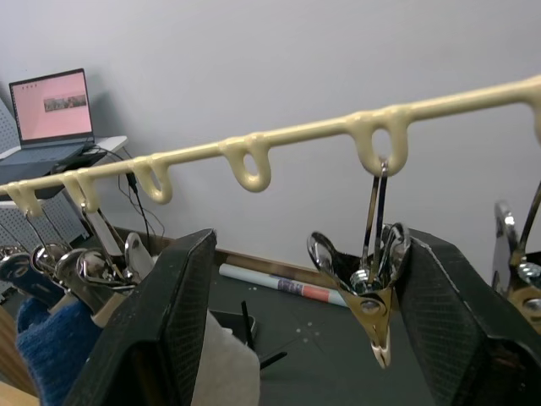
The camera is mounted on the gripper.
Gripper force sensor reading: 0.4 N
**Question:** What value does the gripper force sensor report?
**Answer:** 0.4 N

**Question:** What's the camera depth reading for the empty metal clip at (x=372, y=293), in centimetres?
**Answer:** 9.2 cm

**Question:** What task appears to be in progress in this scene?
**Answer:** Items appear to be being hung on, or removed from, a hanging rack with clips.

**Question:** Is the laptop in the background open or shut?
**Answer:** It is open.

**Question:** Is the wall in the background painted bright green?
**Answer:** No, the wall is a pale grey.

